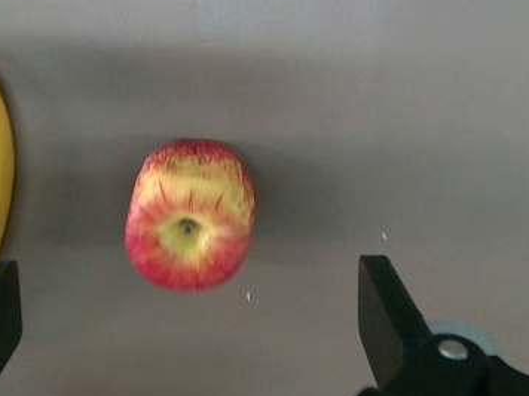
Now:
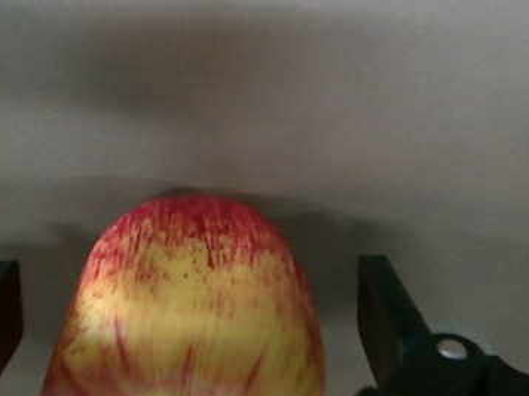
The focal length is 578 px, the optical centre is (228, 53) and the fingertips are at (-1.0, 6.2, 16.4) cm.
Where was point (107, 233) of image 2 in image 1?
[150, 155]
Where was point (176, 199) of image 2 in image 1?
[182, 141]
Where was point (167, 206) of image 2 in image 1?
[178, 144]
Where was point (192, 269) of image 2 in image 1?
[191, 165]
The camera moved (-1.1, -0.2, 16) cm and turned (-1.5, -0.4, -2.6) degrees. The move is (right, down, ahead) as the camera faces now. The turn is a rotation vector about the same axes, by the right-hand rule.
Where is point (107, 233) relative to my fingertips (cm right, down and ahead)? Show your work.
Match in image 1: (150, 155)
Lens distortion: small
Without the rotation = (150, 155) rotated by (1.5, 0.4, 2.6) degrees = (150, 136)
Shift in y = 136 - 233 = -97 px
Pixels from centre = 136 - 53 = 83 px
Depth = (focal length · move down - pixels from centre · move ahead) / shift = (578 · (-0.2) - 83 · 16) / (-97) = (-115.6 - 1328) / (-97) = -1443.6 / (-97) = 14.9 cm
Right of the camera = (x - centre x) · depth / focal length = (107 - 228) · 14.9 / 578 = -3.1 cm
Down from the camera = (y - centre y) · depth / focal length = (233 - 53) · 14.9 / 578 = 4.6 cm
From the fingertips = (right, down, depth) - fingertips = (-3.1, 4.6, 14.9) - (-1.0, 6.2, 16.4) = (-2.1, -1.6, -1.5) cm
Would closing now pinch that exact spot? maybe
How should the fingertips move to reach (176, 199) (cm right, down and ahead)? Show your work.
Match in image 1: (182, 141)
Lens distortion: small
Without the rotation = (182, 141) rotated by (1.5, 0.4, 2.6) degrees = (183, 123)
Shift in y = 123 - 199 = -76 px
Pixels from centre = 123 - 53 = 70 px
Depth = (focal length · move down - pixels from centre · move ahead) / shift = (578 · (-0.2) - 70 · 16) / (-76) = (-115.6 - 1120) / (-76) = -1235.6 / (-76) = 16.3 cm
Right of the camera = (x - centre x) · depth / focal length = (176 - 228) · 16.3 / 578 = -1.5 cm
Down from the camera = (y - centre y) · depth / focal length = (199 - 53) · 16.3 / 578 = 4.1 cm
From the fingertips = (right, down, depth) - fingertips = (-1.5, 4.1, 16.3) - (-1.0, 6.2, 16.4) = (-0.5, -2.1, -0.1) cm
Would closing now pinch that exact spot? no
